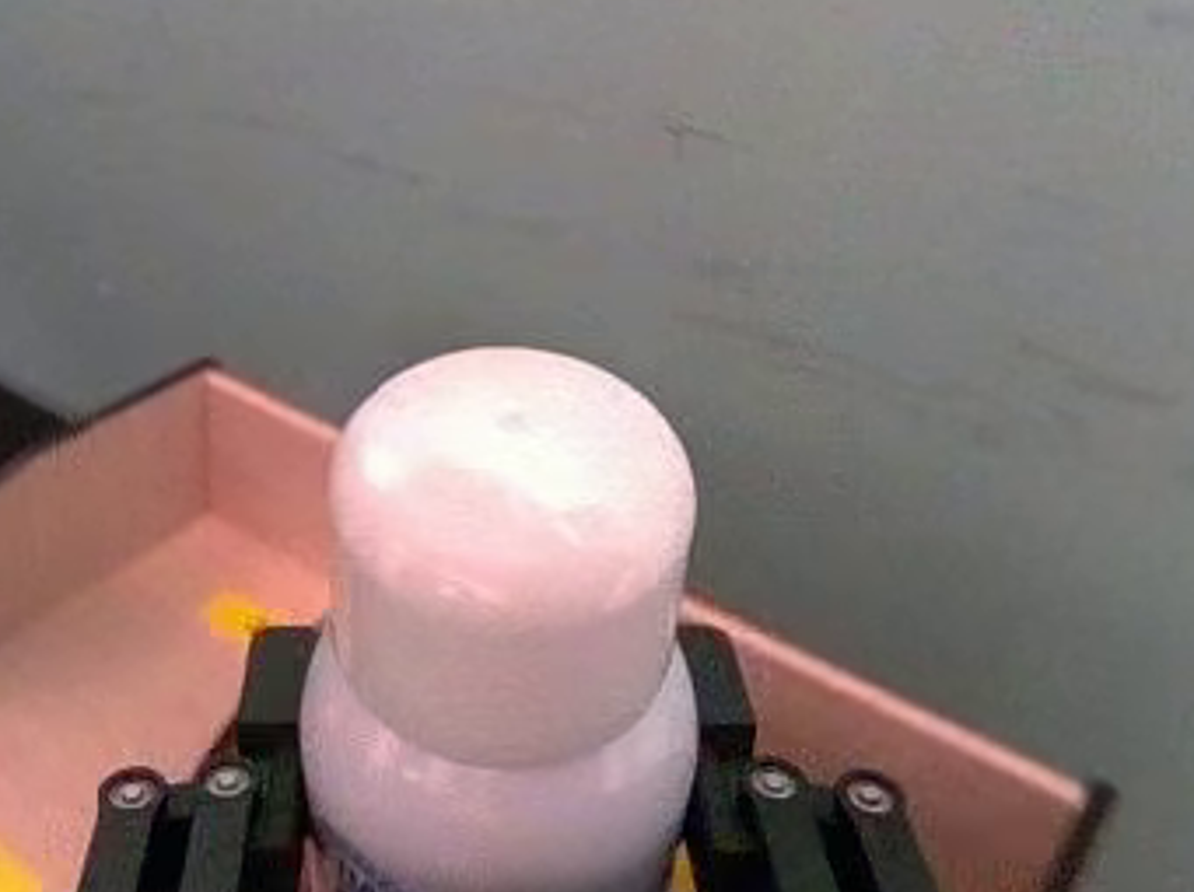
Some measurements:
how wide the round white cap is, in cm? Format: JSON
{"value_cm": 3.0}

Estimate how far the round white cap at pixel (516, 498) lies from the white bottle at pixel (498, 718) in the physical scene. I need it in cm. Format: JSON
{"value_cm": 2.0}

What is the distance between the camera and the round white cap, in cm? Format: JSON
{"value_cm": 11.6}

What's the depth to the white bottle, in cm? Format: JSON
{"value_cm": 12.0}

